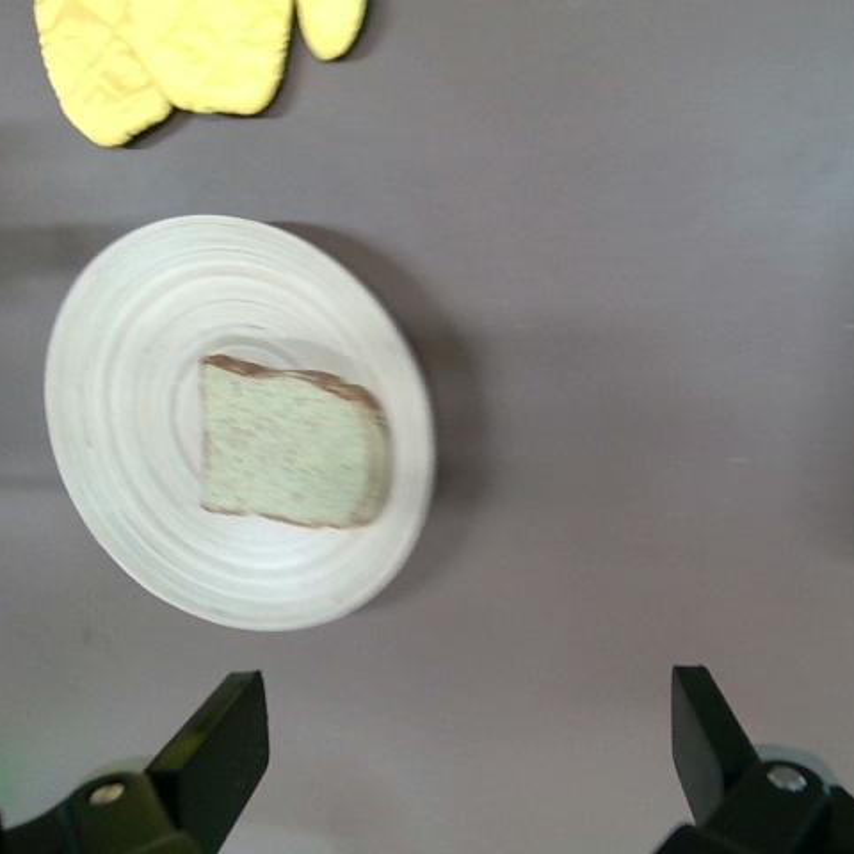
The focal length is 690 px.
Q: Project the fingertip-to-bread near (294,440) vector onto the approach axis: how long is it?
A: Roughly 12.8 inches.
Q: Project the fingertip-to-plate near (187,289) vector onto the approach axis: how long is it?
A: Roughly 12.8 inches.
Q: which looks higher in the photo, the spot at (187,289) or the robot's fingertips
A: The spot at (187,289) is higher in the photo.
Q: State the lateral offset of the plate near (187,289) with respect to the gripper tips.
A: Maybe 8.3 inches to the left.
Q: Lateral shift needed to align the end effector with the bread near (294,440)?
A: Maybe 5.6 inches to the left.
